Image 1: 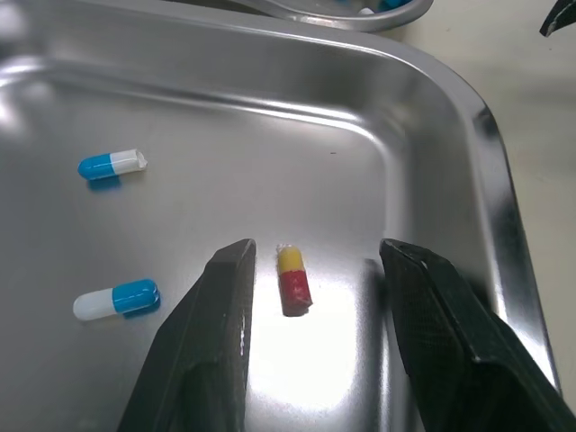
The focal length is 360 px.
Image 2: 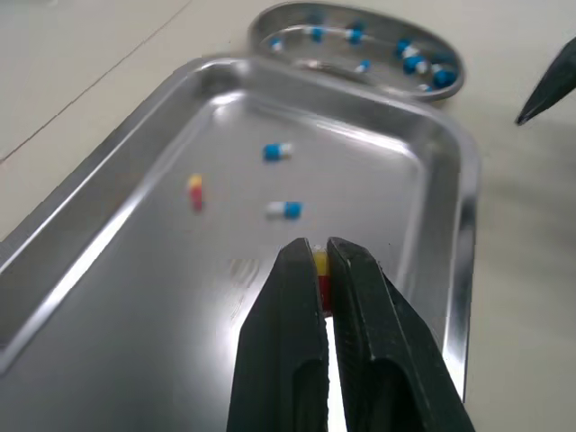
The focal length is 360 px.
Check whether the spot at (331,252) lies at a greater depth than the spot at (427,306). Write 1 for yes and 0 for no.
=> 0
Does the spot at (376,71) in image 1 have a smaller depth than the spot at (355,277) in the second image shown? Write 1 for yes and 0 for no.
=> 0
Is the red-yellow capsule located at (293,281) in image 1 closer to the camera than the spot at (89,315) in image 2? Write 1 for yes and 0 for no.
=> 1
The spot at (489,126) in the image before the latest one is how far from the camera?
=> about 11.0 cm
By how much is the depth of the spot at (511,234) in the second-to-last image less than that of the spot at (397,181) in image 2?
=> 13.9 cm
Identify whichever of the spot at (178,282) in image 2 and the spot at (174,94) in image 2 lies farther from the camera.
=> the spot at (174,94) in image 2
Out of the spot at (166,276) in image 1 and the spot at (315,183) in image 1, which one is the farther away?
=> the spot at (315,183) in image 1
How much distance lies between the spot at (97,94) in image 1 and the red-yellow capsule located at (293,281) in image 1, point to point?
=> about 11.0 cm
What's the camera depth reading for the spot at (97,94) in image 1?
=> about 13.9 cm
